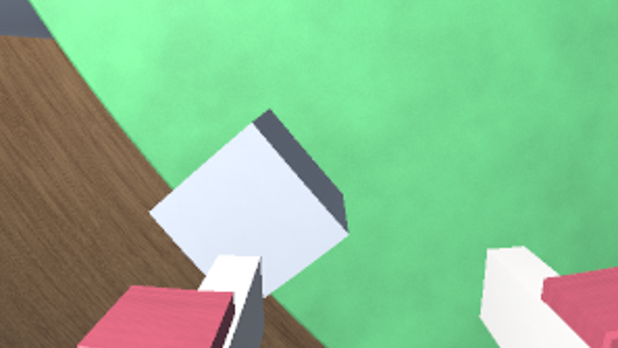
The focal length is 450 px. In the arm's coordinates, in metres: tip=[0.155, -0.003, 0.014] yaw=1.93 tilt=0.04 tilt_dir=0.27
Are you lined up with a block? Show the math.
Block: at (256, 205)
Spot straight below the gripper: (356, 206)
Offset right in the image ≈ -0.035 m
Offset up in the image ≈ 0.017 m
Image right, in the arm's axes = (cos(yaw), sin(yaw)) = (cos(1.93), sin(1.93)) = (-0.352, 0.936)
Image up, in the arm's axes = (-sin(yaw), cos(yaw)) = (-0.936, -0.352)
Move = offset right × image right + offset up × image up = -0.035 × (-0.352, 0.936) + 0.017 × (-0.936, -0.352) = (-0.004, -0.039) m
Goal = tip + move = (0.155, -0.003) + (-0.004, -0.039) = (0.151, -0.042) m
Length of the move = √((-0.004)² + (-0.039)²) = 0.039 m
Lined up (within 0.02 m)? 0.039 ≥ 0.02, so no
